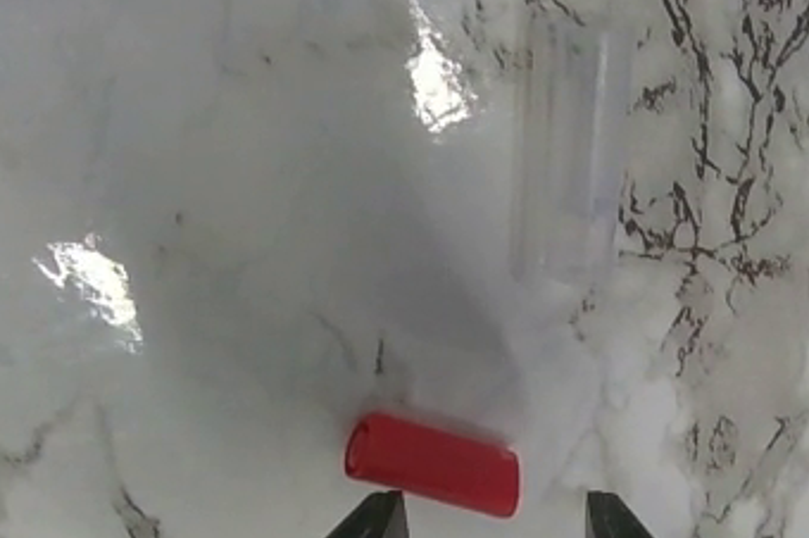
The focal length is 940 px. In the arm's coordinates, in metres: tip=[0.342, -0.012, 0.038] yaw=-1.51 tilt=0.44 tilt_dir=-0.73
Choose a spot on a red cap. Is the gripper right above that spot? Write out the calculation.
Red cap: pixel (424, 460)
Spot straight below the gripper: (457, 432)
Gap right in the image ≈ -0.006 m
Gap up in the image ≈ -0.003 m
Image right, in the arm's axes = (cos(yaw), sin(yaw)) = (cos(-1.51), sin(-1.51)) = (0.061, -0.998)
Image up, in the arm's axes = (-sin(yaw), cos(yaw)) = (0.998, 0.061)
Move = gap right × image right + gap up × image up = -0.006 × (0.061, -0.998) + (-0.003) × (0.998, 0.061) = (-0.003, 0.006) m
New position = tip + move = (0.342, -0.012) + (-0.003, 0.006) = (0.339, -0.006) m
Length of the move = √((-0.003)² + 0.006²) = 0.007 m
Lined up (within 0.02 m)? 0.007 < 0.02, so yes
